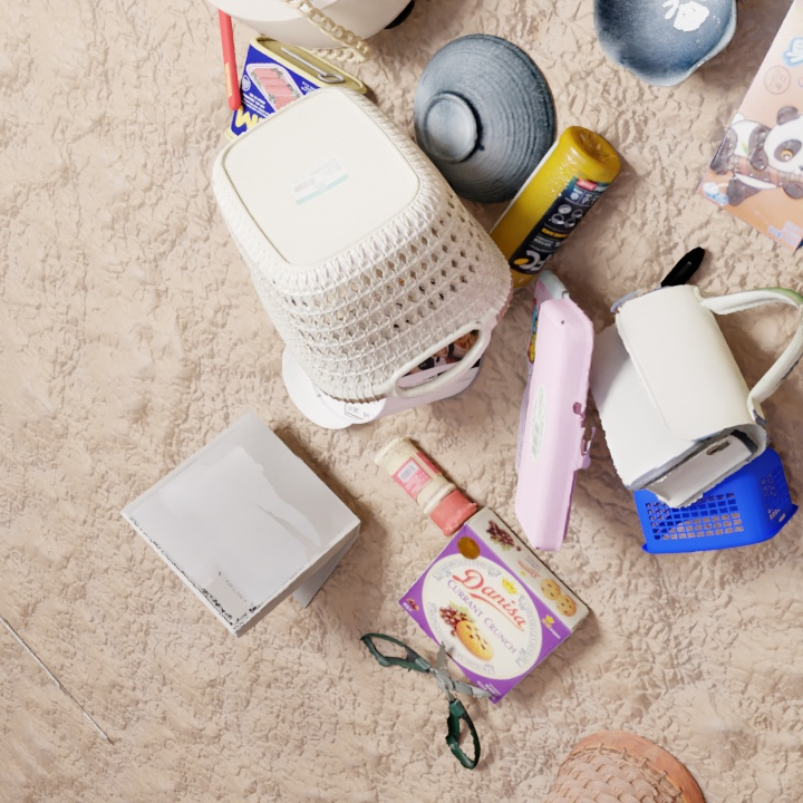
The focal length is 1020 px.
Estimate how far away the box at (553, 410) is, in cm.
84.1
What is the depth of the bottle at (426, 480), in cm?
99.0
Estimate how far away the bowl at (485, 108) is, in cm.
83.0
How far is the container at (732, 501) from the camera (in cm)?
81.4
